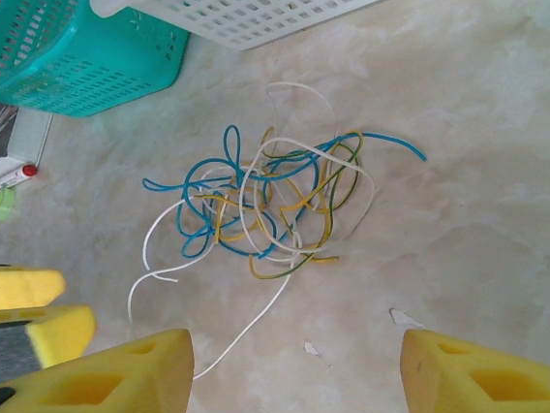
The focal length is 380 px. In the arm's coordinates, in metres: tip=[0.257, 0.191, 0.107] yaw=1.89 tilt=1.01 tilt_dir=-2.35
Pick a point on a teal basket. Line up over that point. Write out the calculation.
Teal basket: at (59, 59)
Going straight down, the gripper lands at: (425, 354)
Offset right in the picture ≈ -0.215 m
Offset up in the picture ≈ 0.210 m
Picture right, in the arm's axes = (cos(yaw), sin(yaw)) = (cos(1.89), sin(1.89)) = (-0.314, 0.949)
Picture up, in the arm's axes = (-sin(yaw), cos(yaw)) = (-0.949, -0.314)
Move = offset right * picture right + offset up * picture up = -0.215 * (-0.314, 0.949) + 0.210 * (-0.949, -0.314) = (-0.132, -0.270) m
New position = tip + move = (0.257, 0.191) + (-0.132, -0.270) = (0.125, -0.079) m
Length of the move = sqrt((-0.132)^2 + (-0.270)^2) = 0.301 m
Lined up already (within 0.02 m)? 0.301 >= 0.02, so no
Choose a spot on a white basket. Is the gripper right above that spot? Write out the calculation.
White basket: at (242, 9)
Going straight down, the gripper lands at: (425, 354)
Offset right in the picture ≈ -0.069 m
Offset up in the picture ≈ 0.204 m
Picture right, in the arm's axes = (cos(yaw), sin(yaw)) = (cos(1.89), sin(1.89)) = (-0.314, 0.949)
Picture up, in the arm's axes = (-sin(yaw), cos(yaw)) = (-0.949, -0.314)
Move = offset right * picture right + offset up * picture up = -0.069 * (-0.314, 0.949) + 0.204 * (-0.949, -0.314) = (-0.172, -0.130) m
New position = tip + move = (0.257, 0.191) + (-0.172, -0.130) = (0.085, 0.061) m
Length of the move = sqrt((-0.172)^2 + (-0.130)^2) = 0.216 m
Lined up (within 0.02 m)? 0.216 >= 0.02, so no
